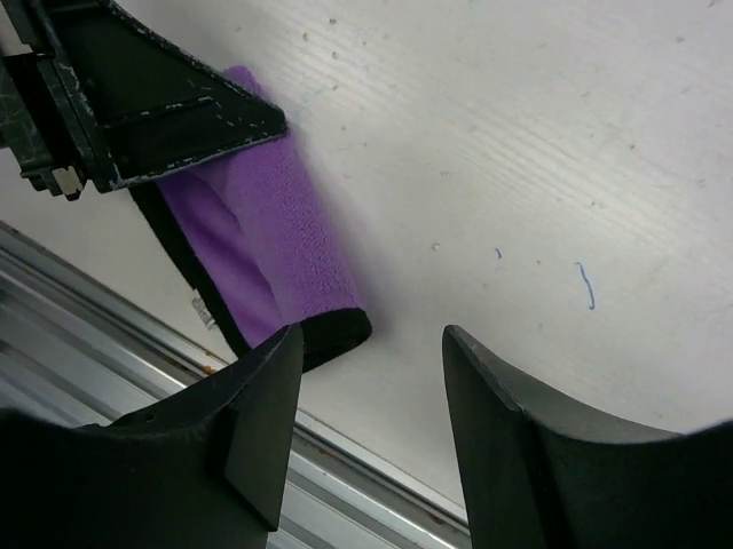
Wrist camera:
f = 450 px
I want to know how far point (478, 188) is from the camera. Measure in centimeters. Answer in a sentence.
The estimated depth of point (478, 188) from the camera is 22.0 centimeters.
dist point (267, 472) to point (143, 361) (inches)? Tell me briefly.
Straight-line distance, point (267, 472) to point (143, 361): 7.8 inches.
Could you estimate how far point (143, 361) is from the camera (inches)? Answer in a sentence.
In this image, the depth of point (143, 361) is roughly 10.4 inches.
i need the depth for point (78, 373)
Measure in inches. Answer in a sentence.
In camera coordinates, point (78, 373) has a depth of 10.8 inches.
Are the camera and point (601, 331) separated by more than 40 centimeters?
no
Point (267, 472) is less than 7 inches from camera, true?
yes
